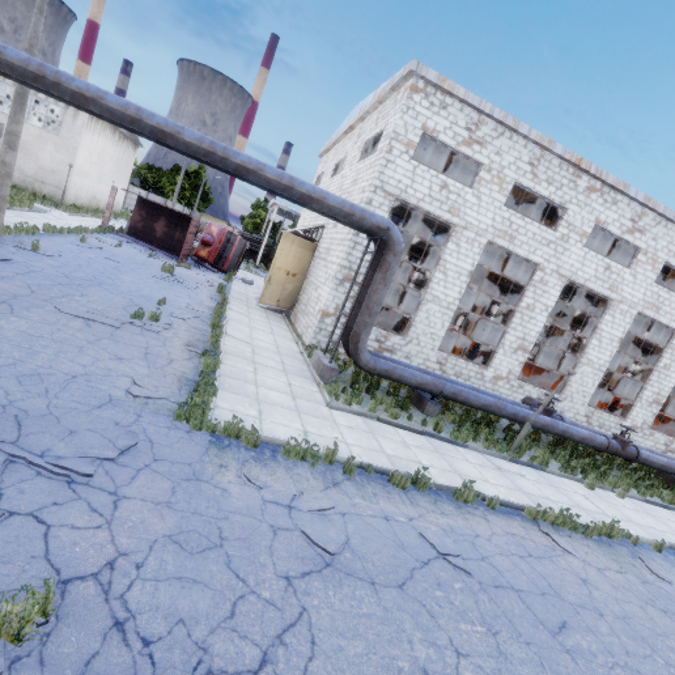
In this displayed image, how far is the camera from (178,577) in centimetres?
410

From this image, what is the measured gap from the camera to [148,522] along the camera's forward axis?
15.3 feet

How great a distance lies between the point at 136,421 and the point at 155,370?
247cm

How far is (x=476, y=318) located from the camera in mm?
38846

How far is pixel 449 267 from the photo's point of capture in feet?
59.3

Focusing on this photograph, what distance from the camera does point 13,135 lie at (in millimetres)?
13541

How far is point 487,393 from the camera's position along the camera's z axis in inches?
634

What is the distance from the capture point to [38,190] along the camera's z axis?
31.9m

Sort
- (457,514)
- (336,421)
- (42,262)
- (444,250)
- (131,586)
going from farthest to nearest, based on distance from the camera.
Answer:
(444,250)
(42,262)
(336,421)
(457,514)
(131,586)

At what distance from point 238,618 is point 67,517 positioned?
210 cm

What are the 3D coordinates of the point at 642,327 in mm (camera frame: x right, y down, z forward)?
(30887, -923, 43588)

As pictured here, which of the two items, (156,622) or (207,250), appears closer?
(156,622)

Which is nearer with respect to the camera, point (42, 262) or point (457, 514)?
point (457, 514)

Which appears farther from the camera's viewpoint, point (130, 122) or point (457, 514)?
point (130, 122)

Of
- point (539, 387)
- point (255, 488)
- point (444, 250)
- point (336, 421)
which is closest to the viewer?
point (255, 488)

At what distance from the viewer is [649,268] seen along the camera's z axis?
66.7 feet

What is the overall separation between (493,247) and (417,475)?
1388cm

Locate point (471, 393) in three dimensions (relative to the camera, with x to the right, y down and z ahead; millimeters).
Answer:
(4660, 1957, 14702)

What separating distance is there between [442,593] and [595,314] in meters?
20.4

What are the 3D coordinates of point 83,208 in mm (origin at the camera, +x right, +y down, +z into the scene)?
(-21317, -10749, 34744)

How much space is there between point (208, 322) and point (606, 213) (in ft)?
58.0

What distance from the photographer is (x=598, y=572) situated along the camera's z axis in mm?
8005

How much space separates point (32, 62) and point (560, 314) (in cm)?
4183
